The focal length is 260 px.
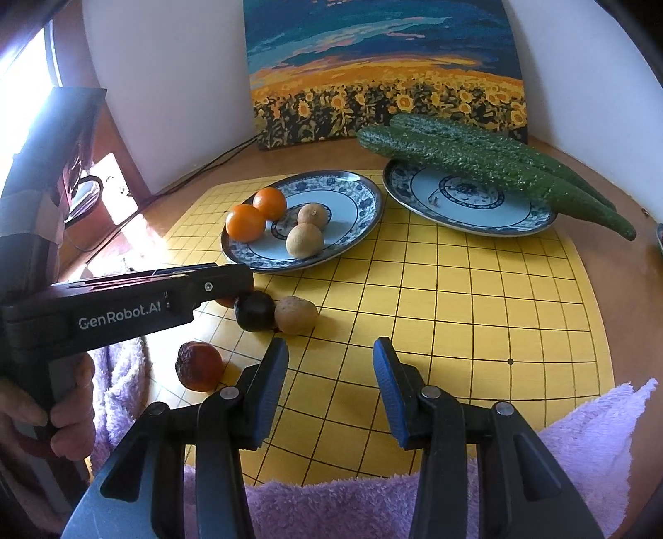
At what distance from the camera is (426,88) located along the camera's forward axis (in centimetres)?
30.3

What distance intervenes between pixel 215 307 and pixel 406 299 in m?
0.138

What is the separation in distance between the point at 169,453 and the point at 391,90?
46.8 cm

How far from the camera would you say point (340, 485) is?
82 millimetres

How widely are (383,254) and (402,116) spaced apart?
0.640 ft

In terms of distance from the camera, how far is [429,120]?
22.7 cm

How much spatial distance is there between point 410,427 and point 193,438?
67 mm

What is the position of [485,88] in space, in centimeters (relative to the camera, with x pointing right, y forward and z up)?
(24.5, 26.9, 30.5)

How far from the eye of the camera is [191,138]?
17.37 inches

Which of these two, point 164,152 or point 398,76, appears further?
point 164,152

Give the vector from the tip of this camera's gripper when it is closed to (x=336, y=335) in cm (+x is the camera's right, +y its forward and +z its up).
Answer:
(0.1, 1.8, 0.3)

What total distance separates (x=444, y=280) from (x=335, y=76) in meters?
0.386

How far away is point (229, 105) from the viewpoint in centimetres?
42.6

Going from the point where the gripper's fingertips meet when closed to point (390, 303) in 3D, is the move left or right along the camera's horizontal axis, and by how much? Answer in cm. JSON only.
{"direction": "right", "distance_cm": 3.5}

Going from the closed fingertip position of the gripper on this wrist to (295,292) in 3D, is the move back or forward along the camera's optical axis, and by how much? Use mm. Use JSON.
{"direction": "forward", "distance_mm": 46}

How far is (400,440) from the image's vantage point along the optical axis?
0.065 m

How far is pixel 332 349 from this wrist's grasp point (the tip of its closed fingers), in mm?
13

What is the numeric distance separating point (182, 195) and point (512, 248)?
49.3 cm

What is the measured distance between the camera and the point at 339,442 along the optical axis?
0.347 feet

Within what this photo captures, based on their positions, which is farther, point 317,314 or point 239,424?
point 317,314

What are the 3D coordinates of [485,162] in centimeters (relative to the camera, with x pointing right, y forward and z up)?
(12.6, 16.7, 9.6)

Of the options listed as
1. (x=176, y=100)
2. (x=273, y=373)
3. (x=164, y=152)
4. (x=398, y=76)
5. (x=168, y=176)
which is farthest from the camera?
(x=168, y=176)

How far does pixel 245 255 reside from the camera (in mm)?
202

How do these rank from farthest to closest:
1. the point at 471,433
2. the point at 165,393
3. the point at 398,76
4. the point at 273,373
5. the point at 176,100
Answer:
1. the point at 176,100
2. the point at 398,76
3. the point at 165,393
4. the point at 273,373
5. the point at 471,433

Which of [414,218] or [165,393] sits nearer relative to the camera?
[165,393]

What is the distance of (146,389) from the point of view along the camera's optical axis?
140 mm

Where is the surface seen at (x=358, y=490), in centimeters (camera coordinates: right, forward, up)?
(1.1, 7.9, -8.8)
